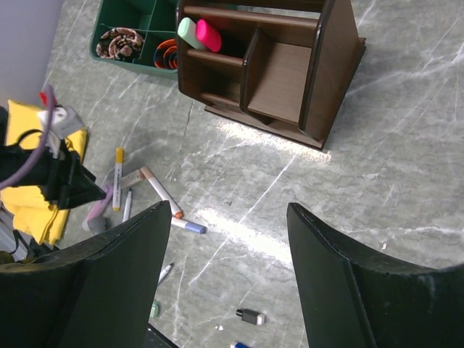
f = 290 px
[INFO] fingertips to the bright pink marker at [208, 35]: 25.9 cm
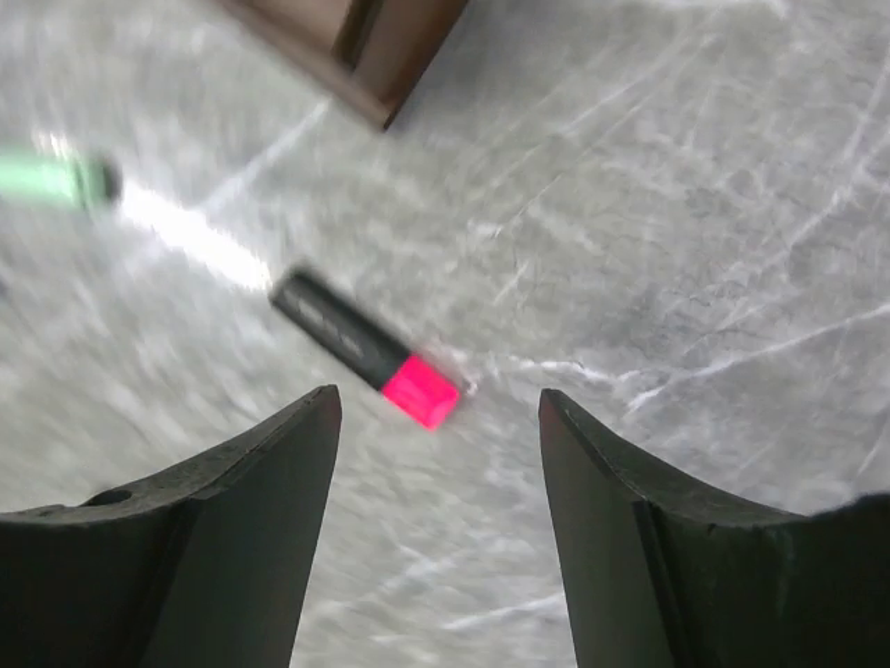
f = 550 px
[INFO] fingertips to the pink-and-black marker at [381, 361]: 12.7 cm
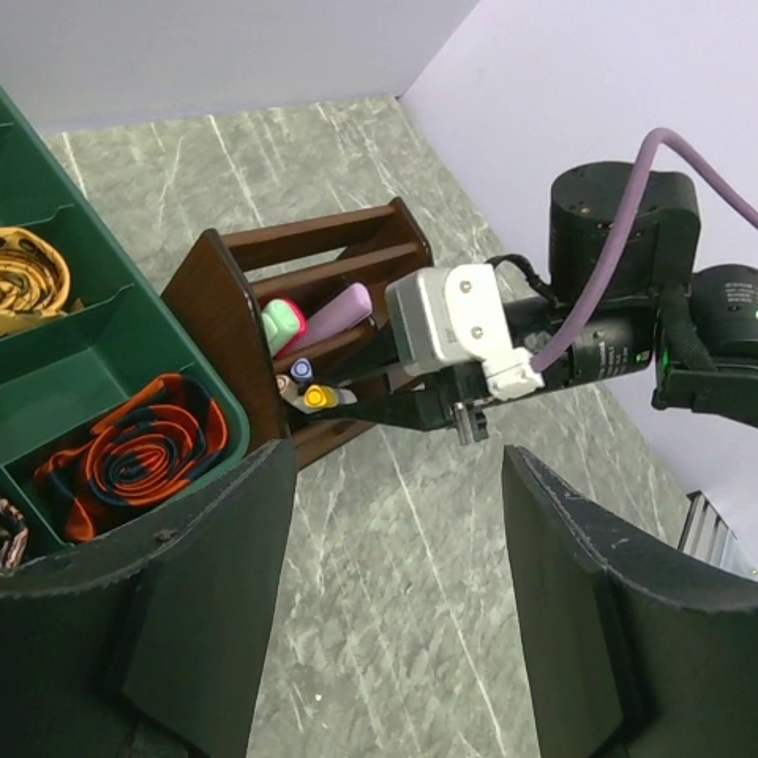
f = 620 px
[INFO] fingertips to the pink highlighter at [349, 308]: 27.8 cm
